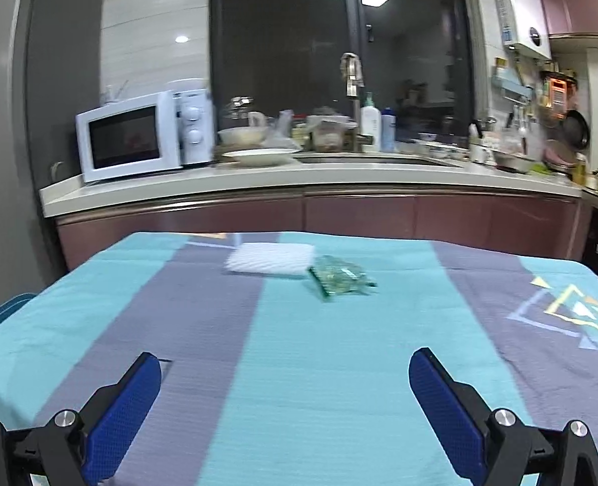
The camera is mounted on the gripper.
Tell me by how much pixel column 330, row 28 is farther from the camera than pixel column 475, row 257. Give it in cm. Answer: 80.8
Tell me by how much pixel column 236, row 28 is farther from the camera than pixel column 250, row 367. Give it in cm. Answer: 92.3
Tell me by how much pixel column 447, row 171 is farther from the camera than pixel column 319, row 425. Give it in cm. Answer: 68.1
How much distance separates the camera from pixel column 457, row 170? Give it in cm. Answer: 91.8
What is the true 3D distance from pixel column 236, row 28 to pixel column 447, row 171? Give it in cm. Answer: 112.4
